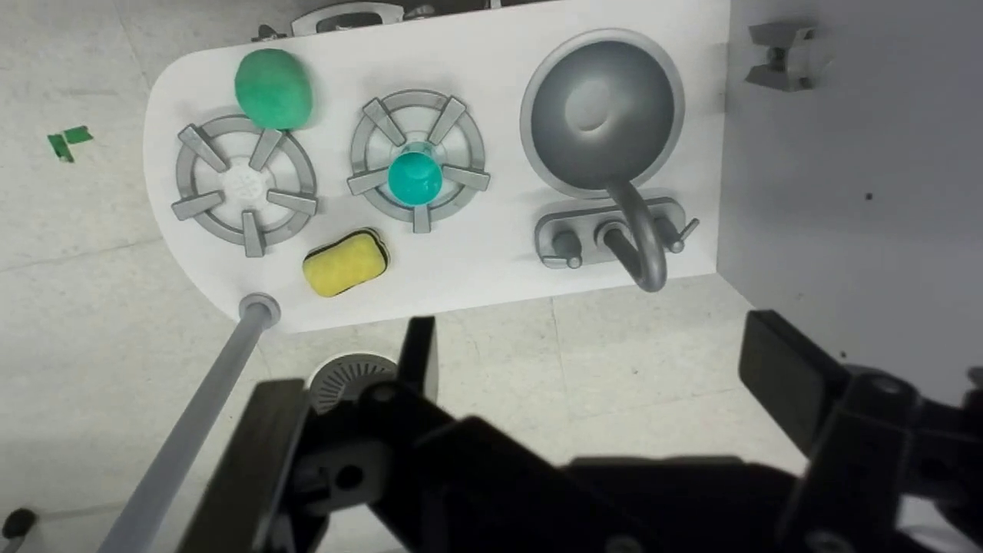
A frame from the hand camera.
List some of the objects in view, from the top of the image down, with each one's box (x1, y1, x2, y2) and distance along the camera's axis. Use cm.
- gray sink: [520, 29, 684, 198], 57.0 cm
- green ball: [234, 48, 313, 130], 47.5 cm
- gray stove burner: [348, 90, 490, 233], 53.0 cm
- gray stove burner: [172, 115, 317, 257], 53.0 cm
- green tape piece: [64, 126, 93, 144], 96.8 cm
- green tape piece: [48, 134, 74, 163], 97.4 cm
- teal cup: [388, 142, 443, 207], 53.9 cm
- gray faucet: [595, 181, 699, 292], 43.0 cm
- yellow sponge: [303, 229, 389, 297], 55.1 cm

